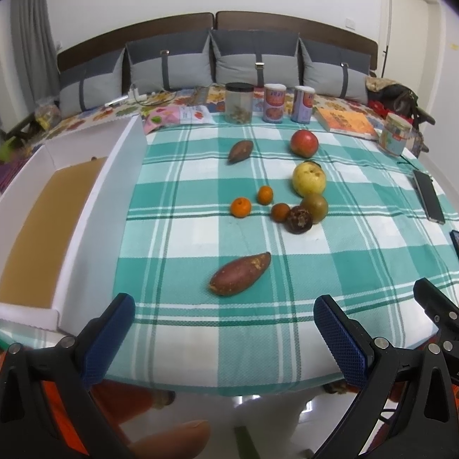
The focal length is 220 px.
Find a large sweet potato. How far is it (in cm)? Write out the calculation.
Pixel: (240, 274)
Edges: (234, 260), (248, 288)
Apparent span = sqrt((248 - 234)^2 + (288 - 260)^2) = 31 px
Real span: about 3.7 cm
Distance = focal length * real span / apparent span = 220 * 3.7 / 31 = 26.3 cm
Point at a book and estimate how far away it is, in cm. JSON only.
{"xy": [346, 122], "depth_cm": 57.5}
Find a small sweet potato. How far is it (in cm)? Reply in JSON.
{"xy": [240, 151], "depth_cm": 43.3}
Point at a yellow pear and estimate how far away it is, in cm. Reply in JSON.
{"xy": [309, 178], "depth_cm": 34.6}
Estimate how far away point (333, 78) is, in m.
1.046
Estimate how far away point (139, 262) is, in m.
0.301
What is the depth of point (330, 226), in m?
0.334
